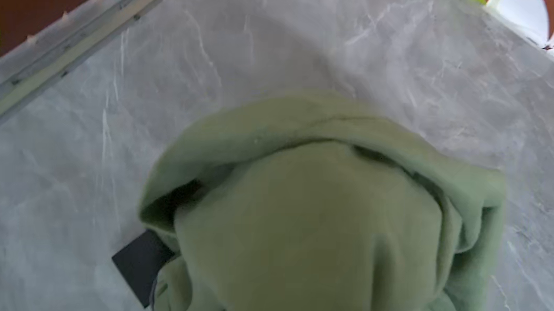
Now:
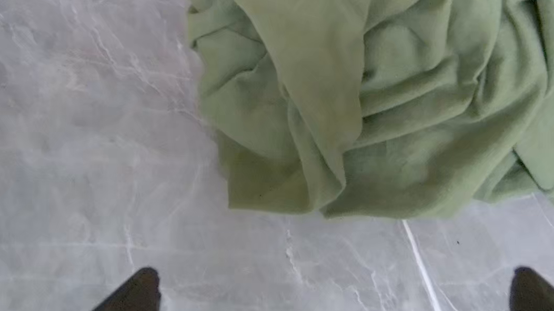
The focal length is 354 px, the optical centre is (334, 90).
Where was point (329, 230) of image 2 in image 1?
hidden
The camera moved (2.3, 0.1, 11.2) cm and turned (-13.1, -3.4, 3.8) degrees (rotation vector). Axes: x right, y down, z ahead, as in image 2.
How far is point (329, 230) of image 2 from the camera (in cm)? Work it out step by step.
Match in image 1: hidden, so can't triangulate
Depth ~ 19.2 cm
